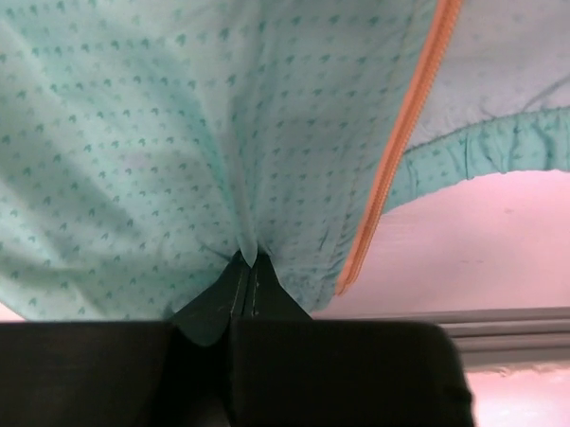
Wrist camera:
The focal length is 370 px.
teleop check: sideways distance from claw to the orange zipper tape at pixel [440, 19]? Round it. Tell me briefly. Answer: From here, 0.06 metres right.
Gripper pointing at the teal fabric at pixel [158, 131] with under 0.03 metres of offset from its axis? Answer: No
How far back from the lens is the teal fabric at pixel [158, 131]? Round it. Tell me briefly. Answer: Maybe 0.12 metres.
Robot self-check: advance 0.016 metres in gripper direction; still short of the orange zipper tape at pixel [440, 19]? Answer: Yes
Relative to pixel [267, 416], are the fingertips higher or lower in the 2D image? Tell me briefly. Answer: The fingertips are higher in the 2D image.
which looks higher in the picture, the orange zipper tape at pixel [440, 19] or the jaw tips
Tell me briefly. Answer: The orange zipper tape at pixel [440, 19] is higher in the picture.
